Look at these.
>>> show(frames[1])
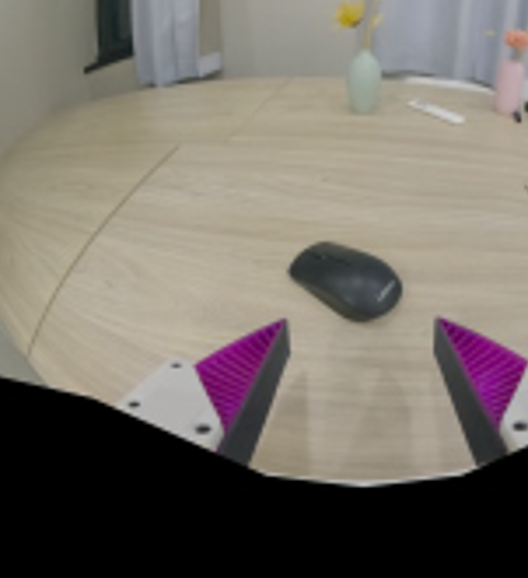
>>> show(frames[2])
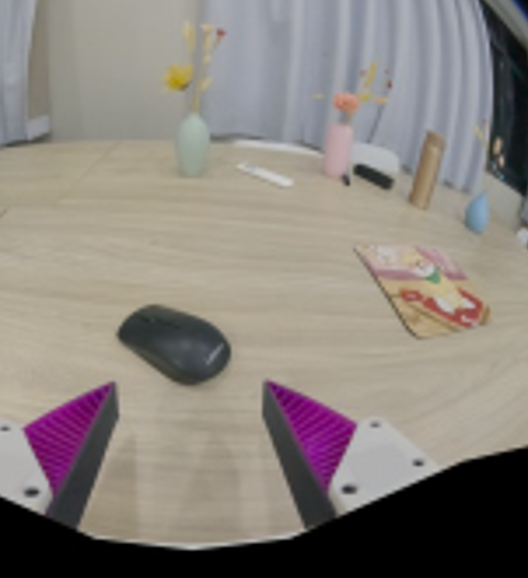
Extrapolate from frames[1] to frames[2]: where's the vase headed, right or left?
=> Left
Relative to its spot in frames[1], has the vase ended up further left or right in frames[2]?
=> Left
